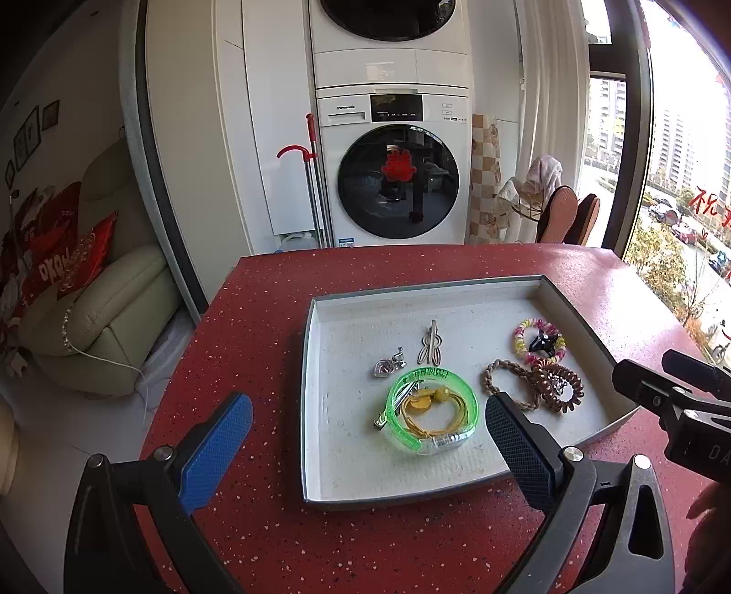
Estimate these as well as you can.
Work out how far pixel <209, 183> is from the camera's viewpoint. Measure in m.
0.727 metres

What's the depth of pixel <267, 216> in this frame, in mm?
1118 millimetres

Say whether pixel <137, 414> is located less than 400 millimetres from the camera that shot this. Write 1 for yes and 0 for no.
0

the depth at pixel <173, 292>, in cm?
97.1 centimetres

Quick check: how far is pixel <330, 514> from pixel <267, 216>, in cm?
118.0 centimetres

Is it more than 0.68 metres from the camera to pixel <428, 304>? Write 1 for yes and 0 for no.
0

